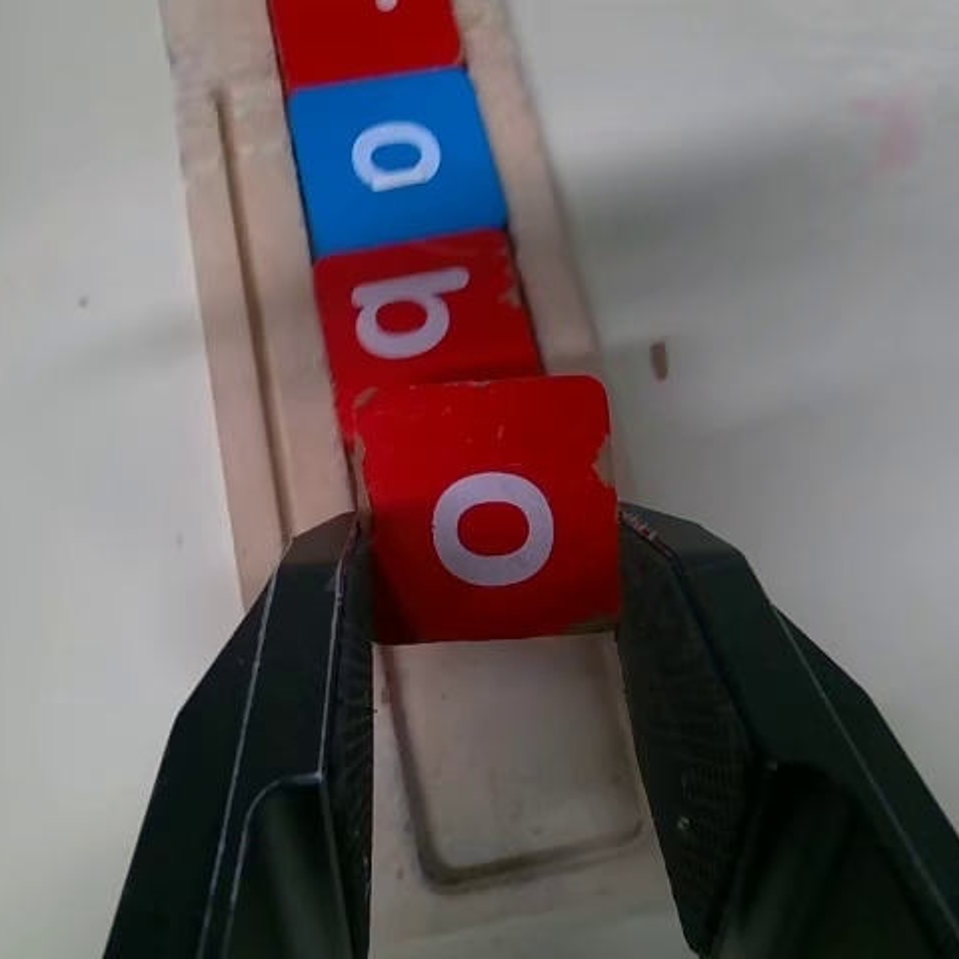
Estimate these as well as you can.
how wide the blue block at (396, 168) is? Around 3.2 centimetres
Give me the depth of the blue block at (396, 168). Around 13.1 centimetres
